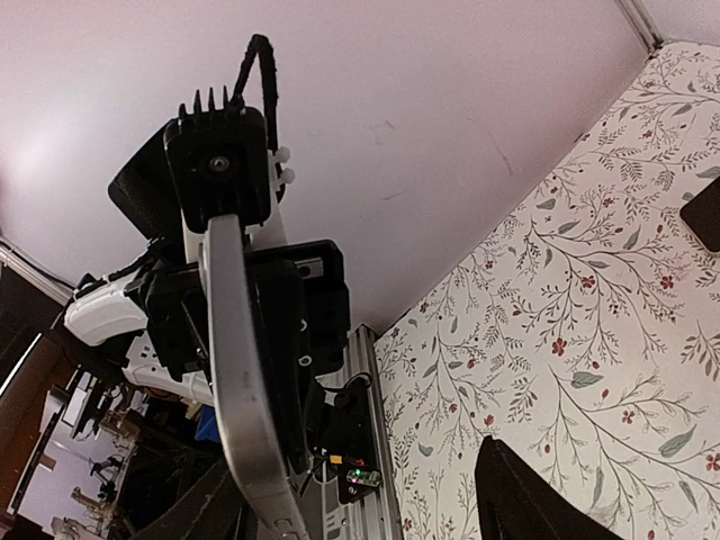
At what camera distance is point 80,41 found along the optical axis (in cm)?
38.5

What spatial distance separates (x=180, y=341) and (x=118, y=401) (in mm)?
3779

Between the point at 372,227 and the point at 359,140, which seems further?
the point at 372,227

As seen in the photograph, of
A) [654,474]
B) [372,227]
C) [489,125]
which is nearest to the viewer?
[654,474]

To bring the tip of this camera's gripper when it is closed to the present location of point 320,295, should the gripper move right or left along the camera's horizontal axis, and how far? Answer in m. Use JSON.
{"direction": "left", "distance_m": 0.022}

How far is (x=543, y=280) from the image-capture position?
408 mm

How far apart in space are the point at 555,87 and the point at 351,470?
24.64 inches

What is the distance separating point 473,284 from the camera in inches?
20.19

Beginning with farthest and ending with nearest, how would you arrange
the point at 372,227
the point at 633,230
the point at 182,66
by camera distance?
the point at 372,227 → the point at 182,66 → the point at 633,230

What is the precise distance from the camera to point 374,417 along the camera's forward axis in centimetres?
50.6

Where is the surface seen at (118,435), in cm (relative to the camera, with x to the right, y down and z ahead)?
(-209.3, 144.2, 263.0)

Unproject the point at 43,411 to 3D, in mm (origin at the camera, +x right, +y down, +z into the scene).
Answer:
(-3153, 1414, 2702)

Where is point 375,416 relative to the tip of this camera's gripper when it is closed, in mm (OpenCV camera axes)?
(17, 154, 413)

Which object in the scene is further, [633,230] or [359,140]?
[359,140]

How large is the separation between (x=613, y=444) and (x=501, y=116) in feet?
1.515

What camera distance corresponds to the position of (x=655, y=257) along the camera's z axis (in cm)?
29.7

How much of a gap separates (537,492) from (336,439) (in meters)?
0.454

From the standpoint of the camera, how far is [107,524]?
6.883ft

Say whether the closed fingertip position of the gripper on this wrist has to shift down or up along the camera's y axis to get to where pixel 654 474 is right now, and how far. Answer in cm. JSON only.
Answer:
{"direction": "down", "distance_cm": 10.3}

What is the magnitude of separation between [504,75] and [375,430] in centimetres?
53.4

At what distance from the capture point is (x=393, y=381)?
532mm

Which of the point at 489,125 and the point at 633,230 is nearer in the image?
the point at 633,230

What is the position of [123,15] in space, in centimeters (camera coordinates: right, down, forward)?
(-33.1, -35.1, 38.0)

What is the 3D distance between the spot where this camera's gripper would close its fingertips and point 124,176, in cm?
20.3

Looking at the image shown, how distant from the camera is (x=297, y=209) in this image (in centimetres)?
57.0

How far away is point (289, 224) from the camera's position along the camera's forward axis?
0.581 metres

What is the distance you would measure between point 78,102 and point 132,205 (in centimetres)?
41.5
